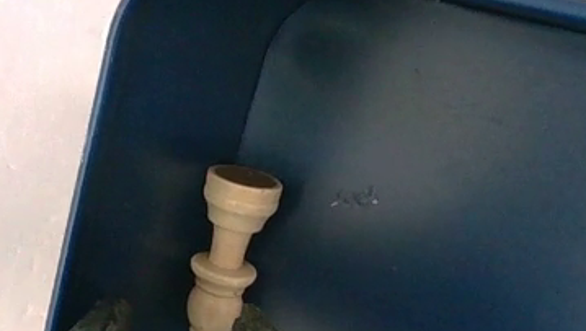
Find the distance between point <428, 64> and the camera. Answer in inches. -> 5.8 in or so.
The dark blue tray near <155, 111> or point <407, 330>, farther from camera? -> That's point <407, 330>.
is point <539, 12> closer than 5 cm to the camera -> No
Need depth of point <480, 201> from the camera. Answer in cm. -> The depth is 14.5 cm.
